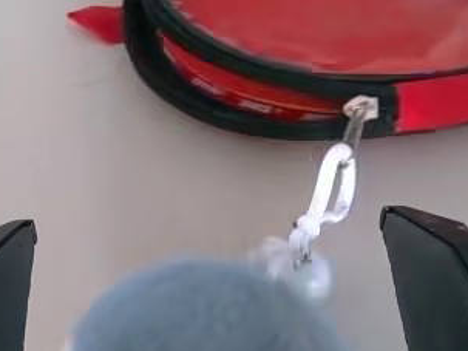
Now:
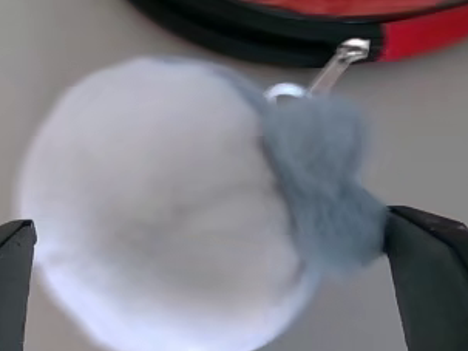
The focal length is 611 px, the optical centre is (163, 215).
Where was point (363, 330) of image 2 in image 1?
out of view
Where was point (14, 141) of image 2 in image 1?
[43, 214]
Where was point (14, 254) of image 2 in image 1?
on the gripper
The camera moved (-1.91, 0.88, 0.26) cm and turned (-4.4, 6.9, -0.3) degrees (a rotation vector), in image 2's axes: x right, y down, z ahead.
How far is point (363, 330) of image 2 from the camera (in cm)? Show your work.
Same point in image 1: out of view, so can't triangulate
Estimated depth ≈ 19.5 cm
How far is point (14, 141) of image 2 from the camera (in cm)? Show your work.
Same point in image 1: (43, 214)
Lens distortion: small
Without the rotation = (43, 214) rotated by (4.4, -6.9, 0.3) degrees = (-36, 165)
Parallax in x = -36 − 14 = -50 px
Pixels from centre = -36 − 163 = -199 px
Depth = (focal length × move right − pixels from centre × move ahead) ÷ parallax = (611 × (-1.91) − (-199) × 0.26) ÷ (-50) = (-1167.01 − (-51.74)) ÷ (-50) = -1115.27 ÷ (-50) = 22.3 cm
